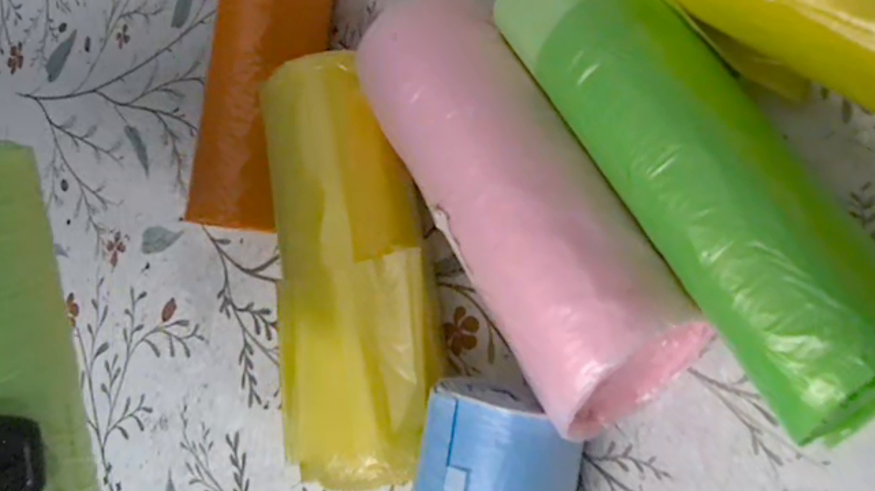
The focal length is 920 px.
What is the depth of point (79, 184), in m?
0.475
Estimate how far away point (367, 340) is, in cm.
28.1
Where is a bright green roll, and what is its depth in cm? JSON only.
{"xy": [827, 325], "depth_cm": 20.3}
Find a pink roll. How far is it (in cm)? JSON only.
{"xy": [582, 298], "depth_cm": 23.6}
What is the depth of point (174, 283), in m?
0.414
